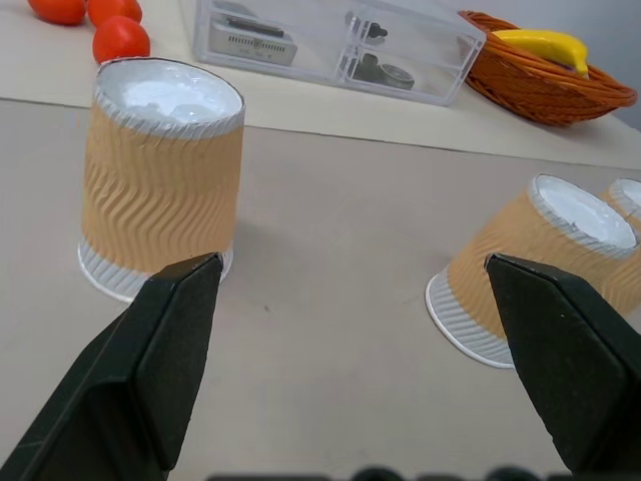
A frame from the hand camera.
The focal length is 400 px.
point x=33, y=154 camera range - 9 inches
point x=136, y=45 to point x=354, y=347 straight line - 11 inches
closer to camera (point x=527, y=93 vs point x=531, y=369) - point x=531, y=369
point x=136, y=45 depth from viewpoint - 12 inches
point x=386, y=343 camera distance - 8 inches
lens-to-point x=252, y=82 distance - 15 inches
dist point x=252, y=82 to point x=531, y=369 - 15 inches
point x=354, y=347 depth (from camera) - 7 inches
